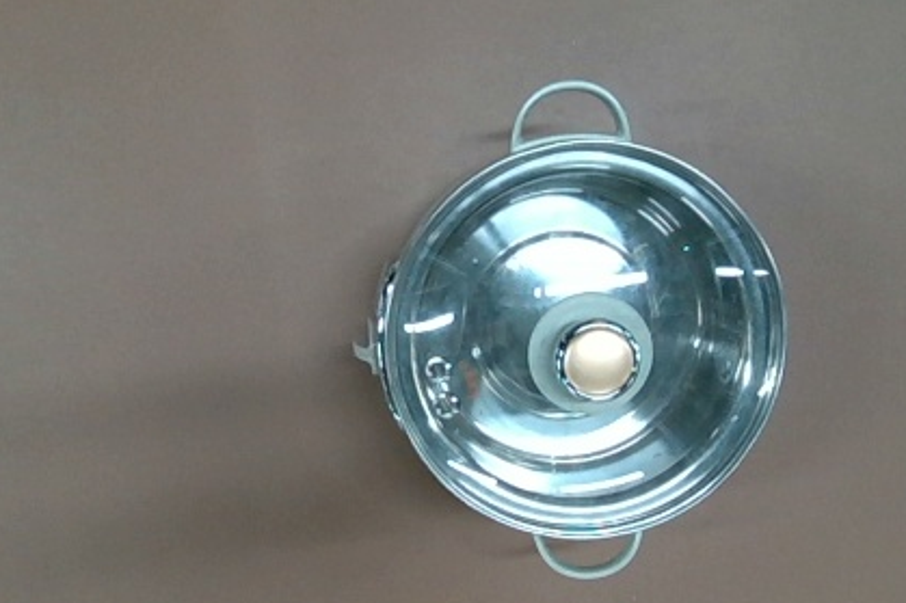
To pick up the lidded pot at [580, 362], how wide is it across? It's about 23.7cm across.
Report the depth value at the lidded pot at [580, 362]. 45.2cm, roughly.
